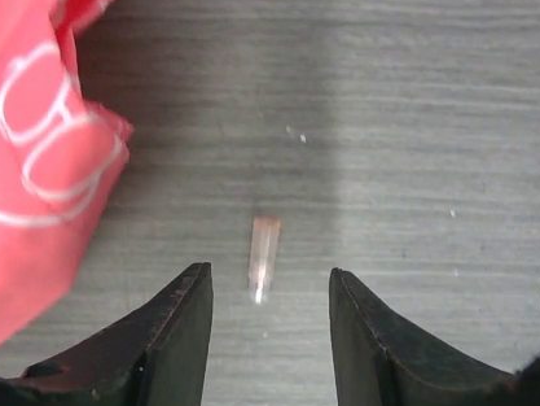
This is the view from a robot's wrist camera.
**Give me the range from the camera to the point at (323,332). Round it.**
0.21 m.

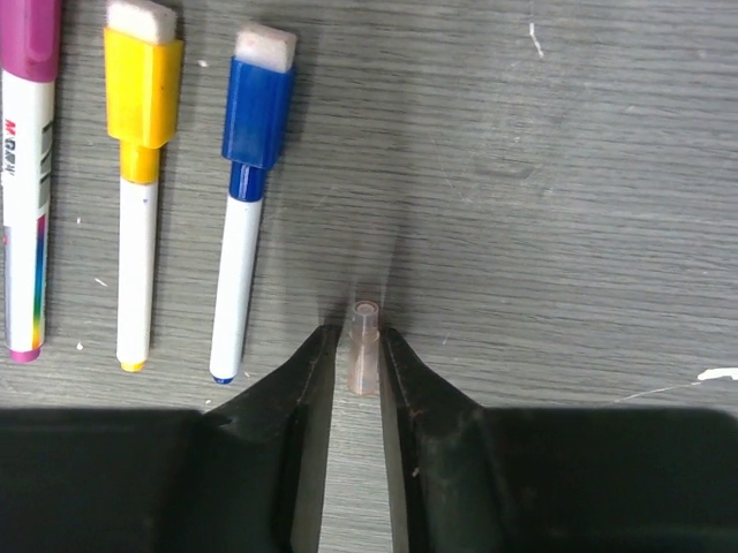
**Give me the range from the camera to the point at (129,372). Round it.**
0.17 m.

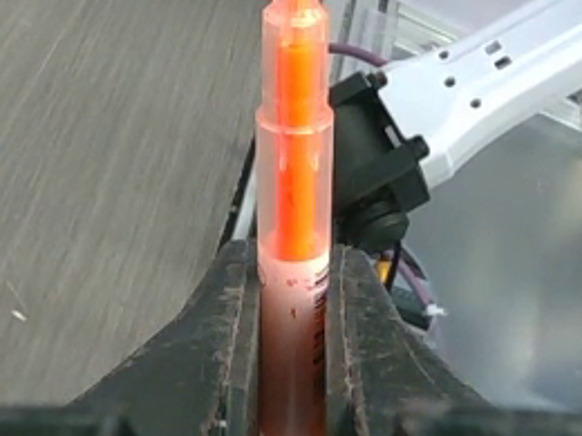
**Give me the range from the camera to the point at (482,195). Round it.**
0.70 m.

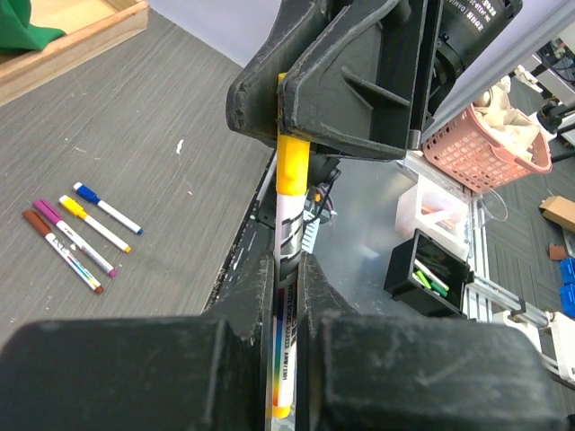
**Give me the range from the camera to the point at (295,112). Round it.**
0.11 m.

